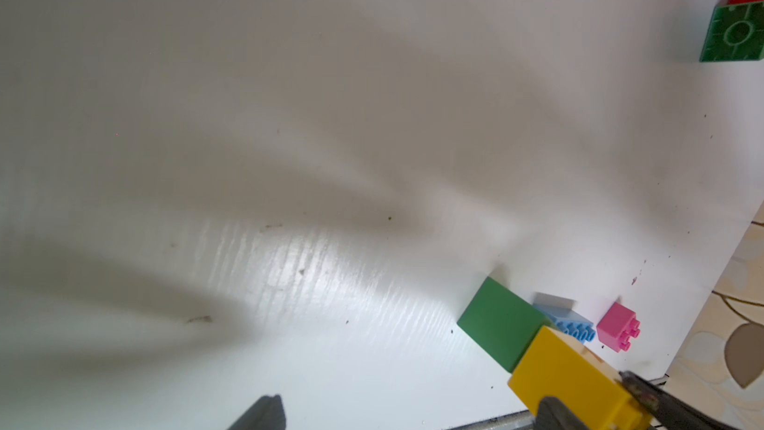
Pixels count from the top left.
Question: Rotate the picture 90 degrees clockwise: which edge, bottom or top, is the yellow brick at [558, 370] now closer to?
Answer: bottom

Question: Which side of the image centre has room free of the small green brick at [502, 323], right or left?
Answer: left

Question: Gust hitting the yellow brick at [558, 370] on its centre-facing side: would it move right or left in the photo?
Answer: right

